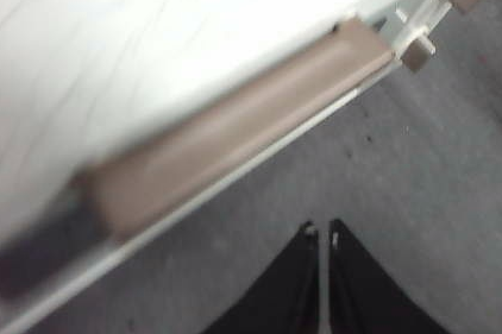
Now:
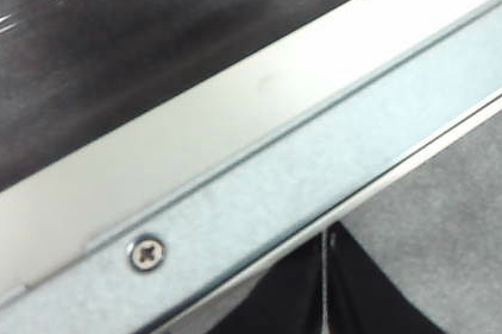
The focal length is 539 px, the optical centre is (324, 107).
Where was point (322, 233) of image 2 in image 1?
on the gripper
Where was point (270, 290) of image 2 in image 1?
on the gripper
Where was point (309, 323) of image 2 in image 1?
on the gripper
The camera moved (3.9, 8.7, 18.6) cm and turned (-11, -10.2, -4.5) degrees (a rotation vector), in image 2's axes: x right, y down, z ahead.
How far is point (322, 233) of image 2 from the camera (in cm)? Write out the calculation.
In image 1: it moves with the camera, so can't triangulate
Estimated depth ≈ 10.9 cm
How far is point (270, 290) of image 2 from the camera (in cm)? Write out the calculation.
In image 1: it moves with the camera, so can't triangulate
Estimated depth ≈ 8.9 cm
